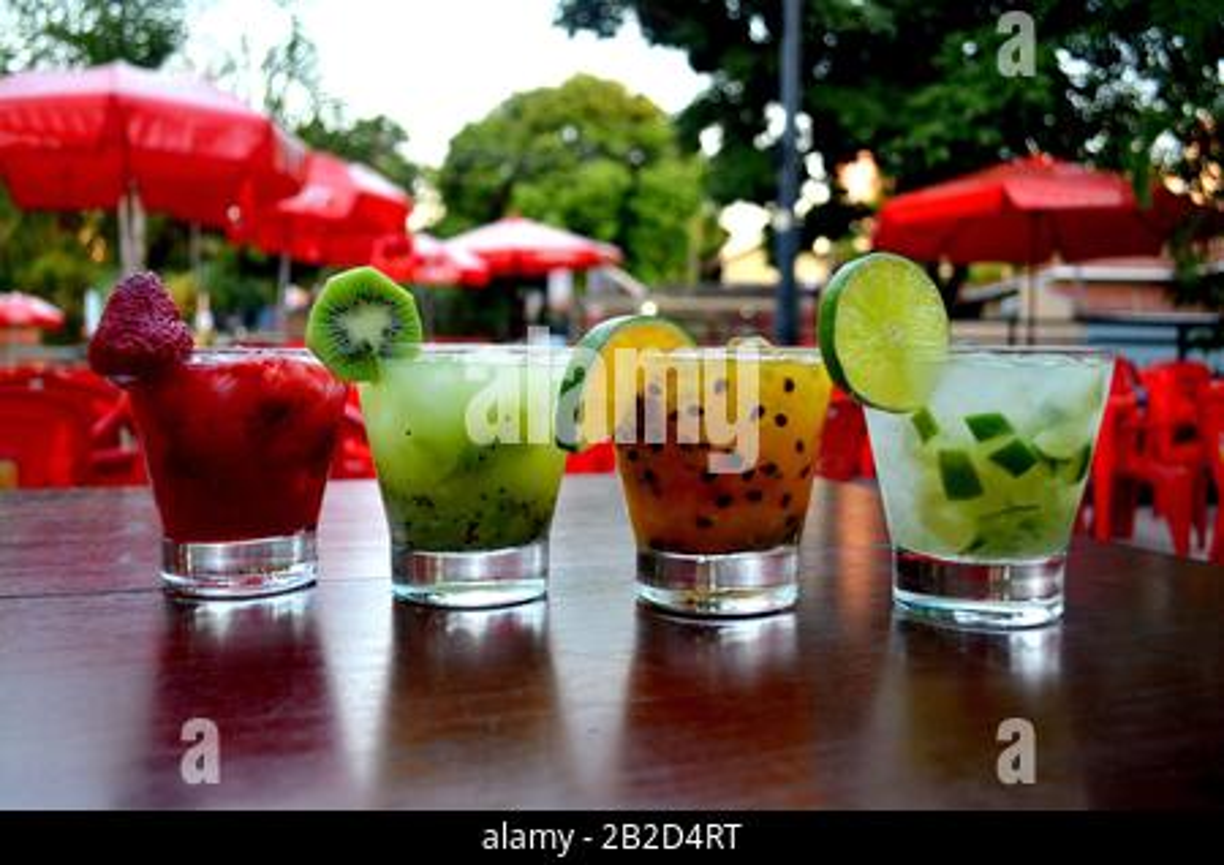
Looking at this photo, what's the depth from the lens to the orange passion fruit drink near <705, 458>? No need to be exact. Depth: 59 cm.
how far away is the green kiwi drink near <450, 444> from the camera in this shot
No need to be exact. Somewhere near 59 cm.
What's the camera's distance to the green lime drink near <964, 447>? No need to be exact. Estimated at 58 cm.
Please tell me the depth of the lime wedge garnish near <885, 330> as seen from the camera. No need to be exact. I'd say 58 cm.
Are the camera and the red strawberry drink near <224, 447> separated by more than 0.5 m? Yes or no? Yes
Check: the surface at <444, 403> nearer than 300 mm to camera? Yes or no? No
